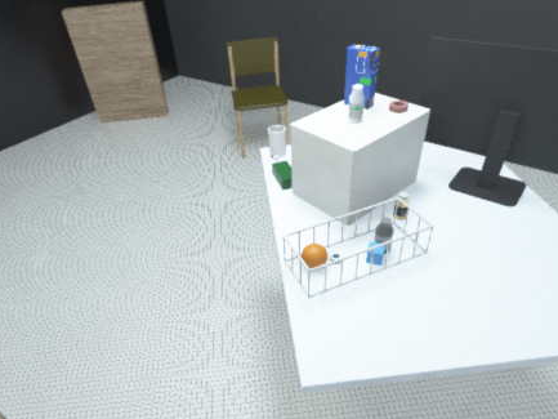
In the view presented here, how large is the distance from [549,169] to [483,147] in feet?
0.653

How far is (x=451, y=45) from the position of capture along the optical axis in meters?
1.283

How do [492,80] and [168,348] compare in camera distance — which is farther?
[168,348]

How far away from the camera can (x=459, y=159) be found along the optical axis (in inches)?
62.98

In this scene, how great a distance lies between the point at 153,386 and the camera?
181.9cm

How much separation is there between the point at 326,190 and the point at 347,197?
0.285 ft

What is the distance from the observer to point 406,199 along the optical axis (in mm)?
1276

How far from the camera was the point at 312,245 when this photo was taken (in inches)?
44.62

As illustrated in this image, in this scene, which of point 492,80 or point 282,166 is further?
point 282,166

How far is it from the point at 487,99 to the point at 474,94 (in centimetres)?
4.2

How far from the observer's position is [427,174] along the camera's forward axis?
1.523 metres

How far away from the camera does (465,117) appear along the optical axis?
1364 millimetres

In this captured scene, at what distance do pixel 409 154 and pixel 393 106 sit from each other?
16.6cm

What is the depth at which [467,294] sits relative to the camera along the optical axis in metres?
1.058

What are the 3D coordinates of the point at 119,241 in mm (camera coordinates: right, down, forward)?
(-1088, 222, 2672)

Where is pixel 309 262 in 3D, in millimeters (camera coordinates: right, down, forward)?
(86, 149, 1117)
